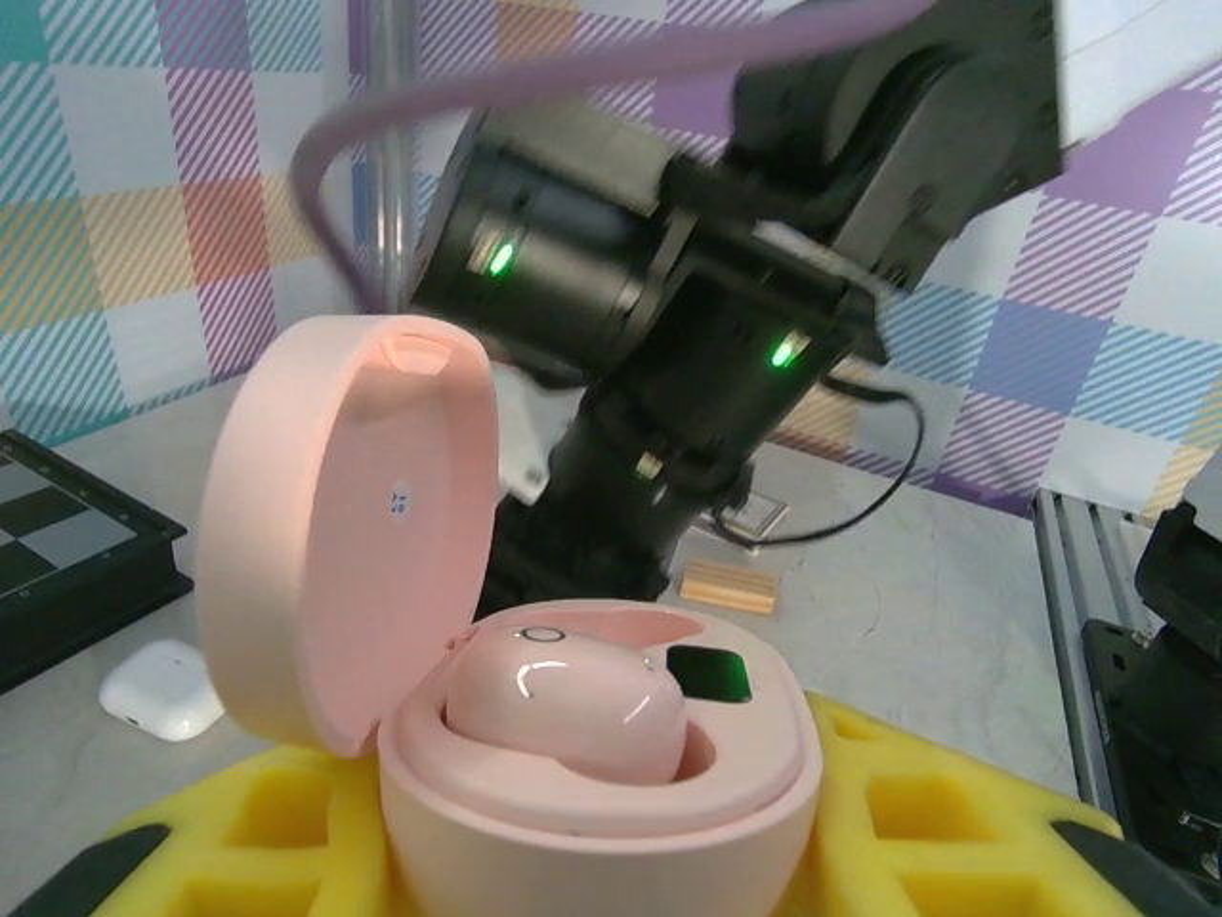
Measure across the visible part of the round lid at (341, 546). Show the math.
Actual size: about 3.6 cm
Opposite edges: (302, 743), (387, 316)
Size in pixels = sqrt((387 - 302)^2 + (743 - 316)^2) = 435 px
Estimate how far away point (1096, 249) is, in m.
0.615
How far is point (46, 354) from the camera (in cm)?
56.3
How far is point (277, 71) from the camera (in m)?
0.684
